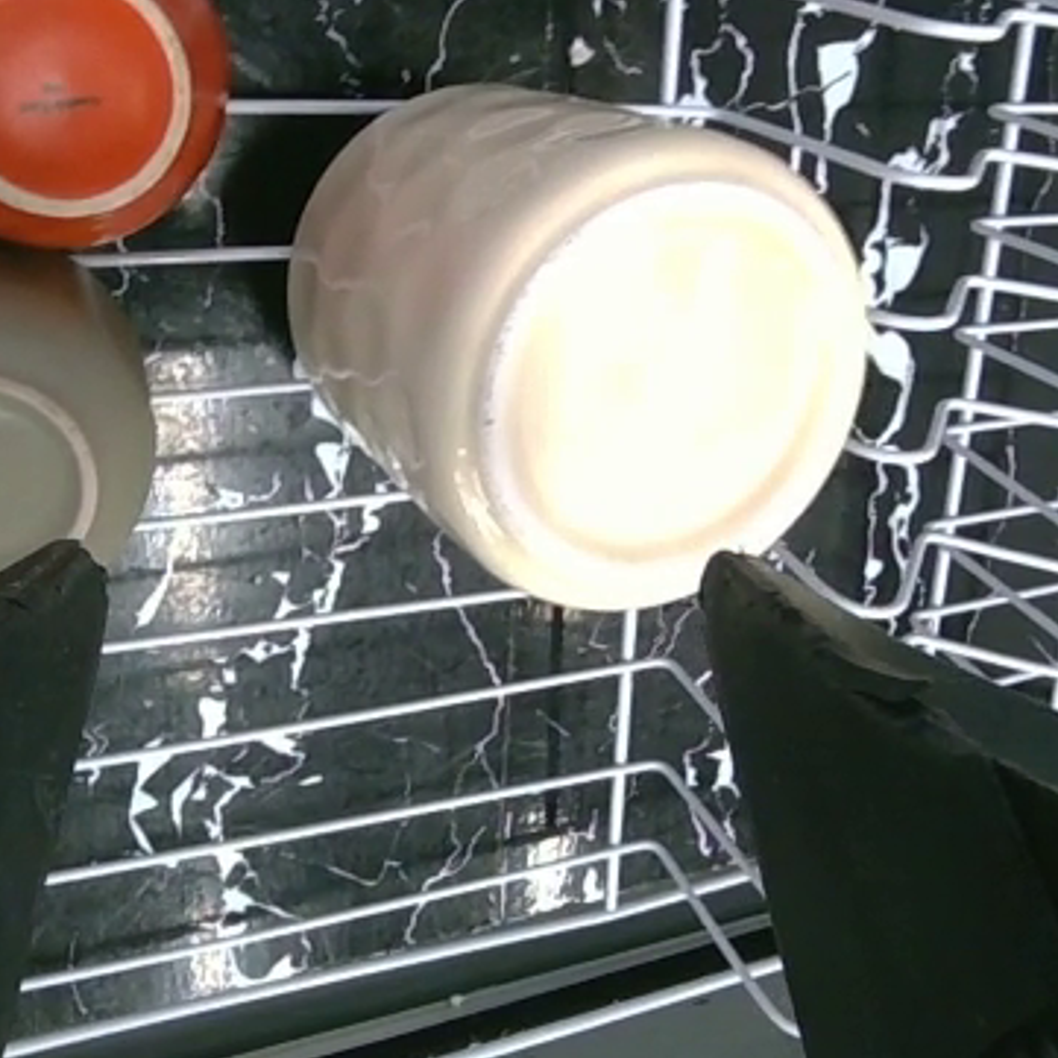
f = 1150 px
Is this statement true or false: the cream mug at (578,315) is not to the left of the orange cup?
true

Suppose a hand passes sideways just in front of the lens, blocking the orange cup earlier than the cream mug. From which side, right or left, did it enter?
left

